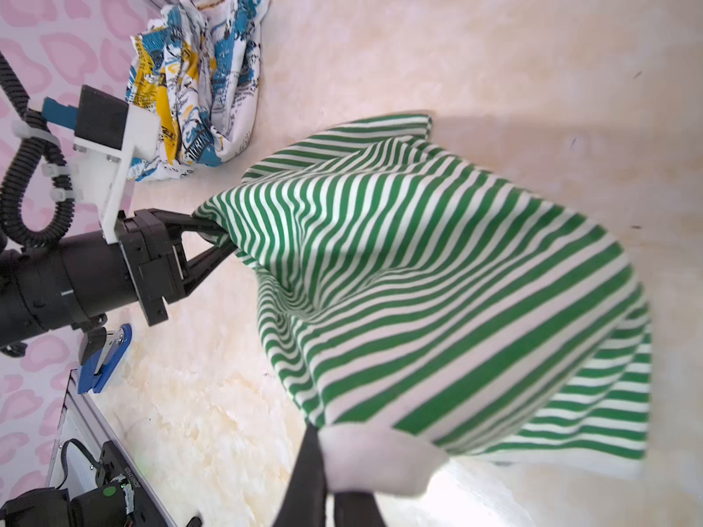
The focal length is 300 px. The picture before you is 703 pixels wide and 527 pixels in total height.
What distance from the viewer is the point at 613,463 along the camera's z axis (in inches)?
7.32

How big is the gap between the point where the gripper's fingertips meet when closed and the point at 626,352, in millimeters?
188

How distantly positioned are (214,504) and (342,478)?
1.268ft

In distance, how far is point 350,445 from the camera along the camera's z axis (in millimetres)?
76

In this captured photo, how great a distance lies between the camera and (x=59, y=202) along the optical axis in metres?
0.182

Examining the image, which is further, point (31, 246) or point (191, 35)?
point (191, 35)

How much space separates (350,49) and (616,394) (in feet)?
1.146

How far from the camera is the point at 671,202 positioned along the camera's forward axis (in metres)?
0.189

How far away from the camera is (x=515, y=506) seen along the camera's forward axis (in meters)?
0.207

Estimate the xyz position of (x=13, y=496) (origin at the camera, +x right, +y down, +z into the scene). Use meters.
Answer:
(-0.686, 0.443, 0.540)

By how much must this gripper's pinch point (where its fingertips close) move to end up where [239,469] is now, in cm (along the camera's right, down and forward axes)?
(-11.9, 16.9, 23.2)

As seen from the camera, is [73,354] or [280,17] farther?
[73,354]

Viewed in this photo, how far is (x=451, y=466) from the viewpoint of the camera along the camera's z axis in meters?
0.226

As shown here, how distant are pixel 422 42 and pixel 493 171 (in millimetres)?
138

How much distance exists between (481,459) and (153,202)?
563 mm

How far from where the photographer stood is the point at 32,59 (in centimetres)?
43.1

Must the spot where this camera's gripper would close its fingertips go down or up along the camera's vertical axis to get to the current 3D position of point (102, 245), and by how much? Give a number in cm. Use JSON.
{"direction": "up", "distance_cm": 6.2}

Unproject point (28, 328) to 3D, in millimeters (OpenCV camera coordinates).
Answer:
(-205, 38, 170)

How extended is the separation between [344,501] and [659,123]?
26.2cm

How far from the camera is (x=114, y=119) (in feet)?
0.594

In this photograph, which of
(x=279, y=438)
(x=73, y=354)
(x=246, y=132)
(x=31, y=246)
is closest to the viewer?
(x=31, y=246)

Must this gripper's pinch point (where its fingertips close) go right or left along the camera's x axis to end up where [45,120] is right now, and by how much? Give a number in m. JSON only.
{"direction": "left", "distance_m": 0.177}

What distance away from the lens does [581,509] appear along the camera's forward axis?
19.2cm

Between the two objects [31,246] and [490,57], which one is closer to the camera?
[31,246]

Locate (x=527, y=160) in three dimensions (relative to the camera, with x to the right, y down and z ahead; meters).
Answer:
(0.126, -0.071, 0.226)

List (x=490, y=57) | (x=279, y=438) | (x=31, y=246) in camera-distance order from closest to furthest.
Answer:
(x=31, y=246)
(x=490, y=57)
(x=279, y=438)

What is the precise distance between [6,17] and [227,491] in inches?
27.84
